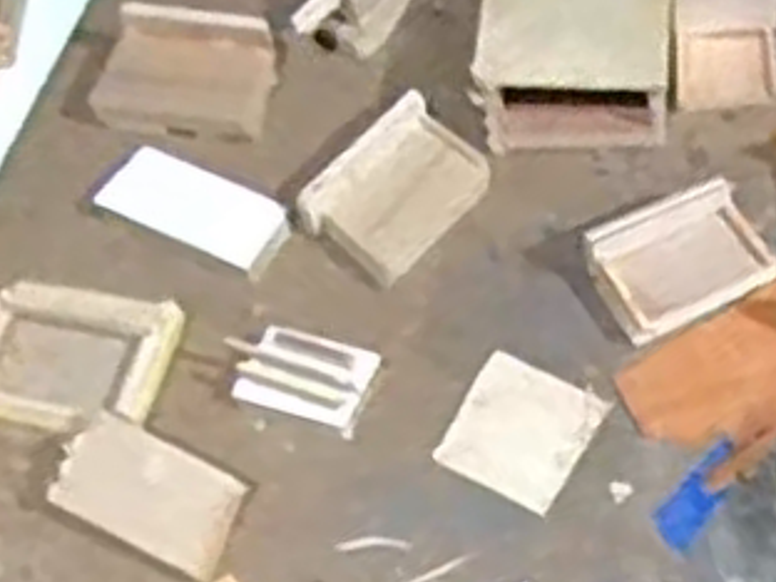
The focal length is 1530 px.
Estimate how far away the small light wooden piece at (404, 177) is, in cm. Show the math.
Endpoints: (337, 246), (453, 131)
Physical size: about 9.0 cm
Size in pixels = sqrt((453 - 337)^2 + (246 - 131)^2) = 163 px
Depth = focal length * physical size / size in pixels = 1530 * 9.0 / 163 = 84.5 cm
